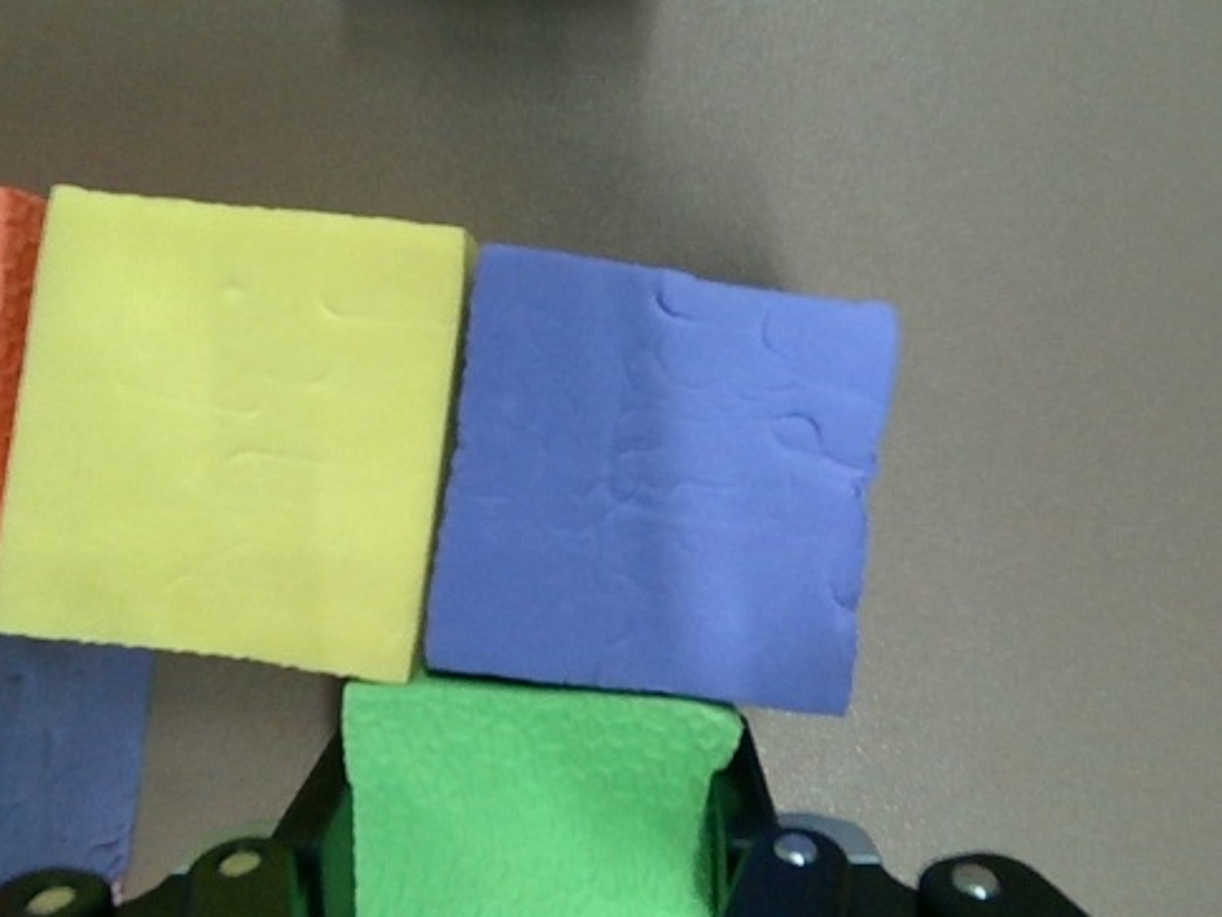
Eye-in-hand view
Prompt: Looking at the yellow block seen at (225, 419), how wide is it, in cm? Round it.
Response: Roughly 6 cm.

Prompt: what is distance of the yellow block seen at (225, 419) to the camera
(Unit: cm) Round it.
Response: Close to 13 cm.

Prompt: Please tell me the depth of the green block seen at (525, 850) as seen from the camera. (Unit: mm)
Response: The camera is 130 mm from the green block seen at (525, 850).

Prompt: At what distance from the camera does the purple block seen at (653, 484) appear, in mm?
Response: Close to 133 mm.

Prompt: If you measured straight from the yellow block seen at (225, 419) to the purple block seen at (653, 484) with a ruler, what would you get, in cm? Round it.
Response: About 6 cm.

